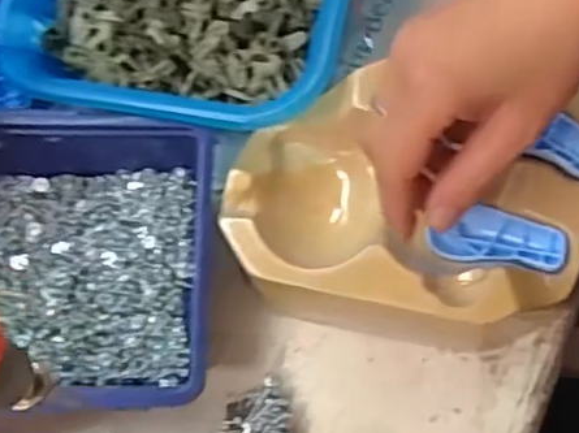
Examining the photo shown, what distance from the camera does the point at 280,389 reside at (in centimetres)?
39.9

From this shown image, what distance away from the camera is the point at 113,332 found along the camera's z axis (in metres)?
0.408

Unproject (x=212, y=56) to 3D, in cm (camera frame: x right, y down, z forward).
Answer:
(-4.1, -8.6, 42.8)

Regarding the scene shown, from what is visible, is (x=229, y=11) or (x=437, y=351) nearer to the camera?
(x=437, y=351)

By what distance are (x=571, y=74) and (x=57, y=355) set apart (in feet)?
0.914

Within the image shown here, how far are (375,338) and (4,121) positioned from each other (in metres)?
0.215

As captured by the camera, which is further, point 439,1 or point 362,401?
point 439,1

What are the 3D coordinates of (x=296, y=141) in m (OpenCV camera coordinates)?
(0.004, -0.040, 0.421)

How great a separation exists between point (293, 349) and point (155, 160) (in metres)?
0.129

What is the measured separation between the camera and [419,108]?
1.010 ft

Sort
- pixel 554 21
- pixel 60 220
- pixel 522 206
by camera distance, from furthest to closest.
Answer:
pixel 60 220, pixel 522 206, pixel 554 21

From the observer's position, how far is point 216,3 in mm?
436

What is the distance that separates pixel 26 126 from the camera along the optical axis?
40.3 cm

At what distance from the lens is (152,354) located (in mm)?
398

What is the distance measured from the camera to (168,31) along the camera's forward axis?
0.434 metres

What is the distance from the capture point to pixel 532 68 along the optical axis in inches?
12.06

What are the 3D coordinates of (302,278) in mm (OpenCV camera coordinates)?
(6, 30, 367)

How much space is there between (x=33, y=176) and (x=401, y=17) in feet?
0.751

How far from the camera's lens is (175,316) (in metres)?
0.407

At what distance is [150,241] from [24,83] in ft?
0.333

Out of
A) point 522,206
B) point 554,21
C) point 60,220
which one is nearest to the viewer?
point 554,21
